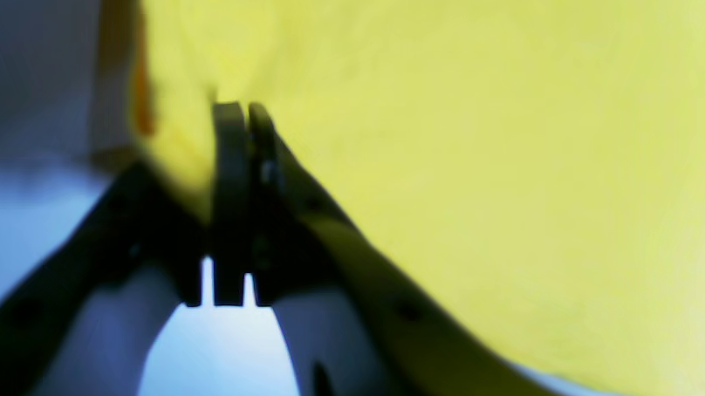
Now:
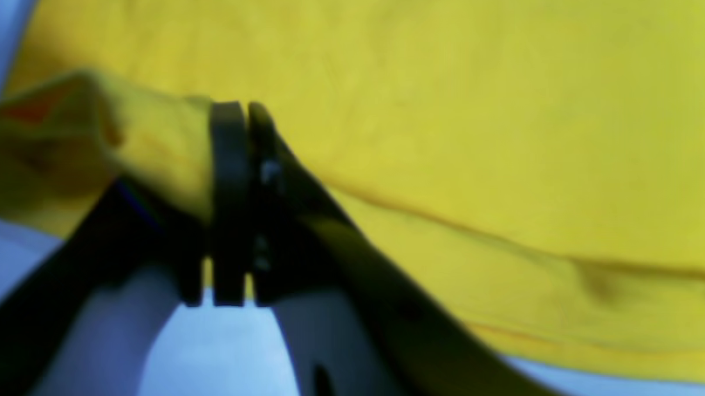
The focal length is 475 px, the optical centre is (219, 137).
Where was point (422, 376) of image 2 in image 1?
on the gripper
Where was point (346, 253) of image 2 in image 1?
on the gripper
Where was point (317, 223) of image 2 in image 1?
on the gripper
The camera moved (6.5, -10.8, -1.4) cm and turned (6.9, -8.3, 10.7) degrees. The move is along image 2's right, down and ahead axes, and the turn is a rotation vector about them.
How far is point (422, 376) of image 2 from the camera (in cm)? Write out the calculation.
In image 1: it moves with the camera, so can't triangulate
Depth by eye: about 5.2 cm
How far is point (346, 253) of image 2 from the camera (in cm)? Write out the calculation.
In image 1: it moves with the camera, so can't triangulate
Depth by eye: about 7.1 cm
